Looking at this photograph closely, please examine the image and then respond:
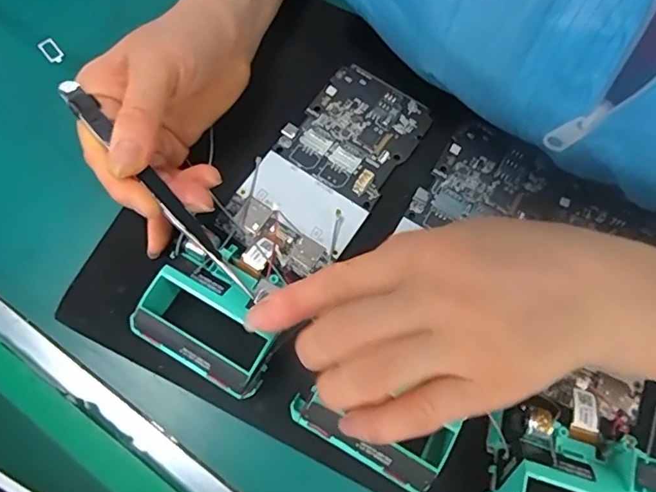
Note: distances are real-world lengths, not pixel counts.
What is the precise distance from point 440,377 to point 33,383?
0.642 ft

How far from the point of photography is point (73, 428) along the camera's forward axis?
0.242 metres

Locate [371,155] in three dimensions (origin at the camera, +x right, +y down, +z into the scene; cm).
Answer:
(2.5, -5.3, 29.7)

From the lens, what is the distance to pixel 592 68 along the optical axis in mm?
204

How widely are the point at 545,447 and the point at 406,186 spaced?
0.148 m

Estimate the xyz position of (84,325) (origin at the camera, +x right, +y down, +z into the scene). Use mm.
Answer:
(-127, 41, 266)

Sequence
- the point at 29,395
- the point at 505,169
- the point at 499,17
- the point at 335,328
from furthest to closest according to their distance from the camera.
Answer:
the point at 505,169
the point at 29,395
the point at 499,17
the point at 335,328

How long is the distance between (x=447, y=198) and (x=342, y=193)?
6.0cm

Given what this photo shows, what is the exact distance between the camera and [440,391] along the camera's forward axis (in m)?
0.180

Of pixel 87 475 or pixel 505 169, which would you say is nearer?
pixel 87 475

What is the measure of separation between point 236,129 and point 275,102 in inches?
1.18

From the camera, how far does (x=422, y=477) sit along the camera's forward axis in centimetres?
22.4

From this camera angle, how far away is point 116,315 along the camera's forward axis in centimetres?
26.8

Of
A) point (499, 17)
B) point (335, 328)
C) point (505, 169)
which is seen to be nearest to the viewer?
point (335, 328)

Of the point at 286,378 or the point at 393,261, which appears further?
the point at 286,378

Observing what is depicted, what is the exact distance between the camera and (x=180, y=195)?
0.779 feet

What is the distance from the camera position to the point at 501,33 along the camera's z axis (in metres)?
0.220

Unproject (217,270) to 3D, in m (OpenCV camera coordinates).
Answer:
(-0.054, 0.012, 0.248)

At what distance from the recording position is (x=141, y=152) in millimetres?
226

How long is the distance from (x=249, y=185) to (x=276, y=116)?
0.047m

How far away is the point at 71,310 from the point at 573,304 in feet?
0.779

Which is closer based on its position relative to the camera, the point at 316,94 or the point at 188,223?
the point at 188,223

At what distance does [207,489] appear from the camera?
0.834ft
